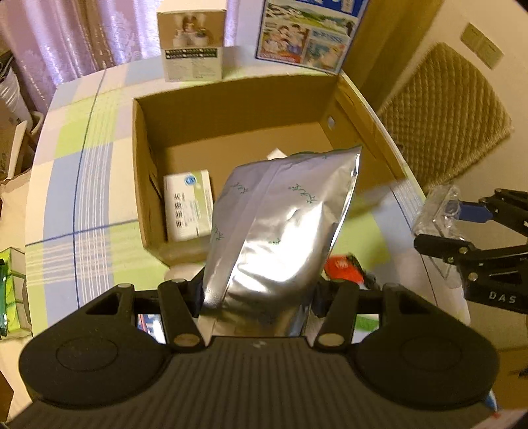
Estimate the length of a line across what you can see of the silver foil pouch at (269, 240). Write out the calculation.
Actual span ≈ 6.1 cm
Edge pixels: (211, 232), (330, 249)
Span in pixels = sqrt((330 - 211)^2 + (249 - 232)^2) = 120 px
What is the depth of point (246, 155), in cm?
41.8
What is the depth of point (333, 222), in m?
0.11
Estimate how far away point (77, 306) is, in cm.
27.8
